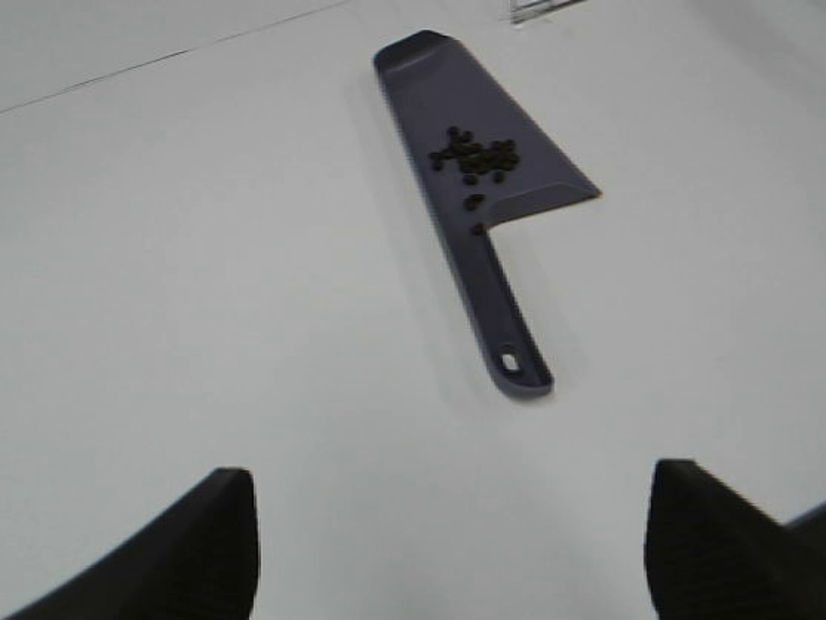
[request] How far forward along the gripper's pointing direction does the coffee bean @ (478, 156) sit relative to the gripper's fingertips (centimeters)?
[reply] around 41.5 centimeters
[request] Calculate the tool-frame translation, excluding approach, that aligns the gripper with the coffee bean @ (478, 156). Use centimeters.
[reply] right by 2.7 centimeters / up by 0.1 centimeters
[request] Could you tell me how far to the left or right the grey dustpan @ (487, 200) is from the fingers (centimeters)?
[reply] right by 3.2 centimeters
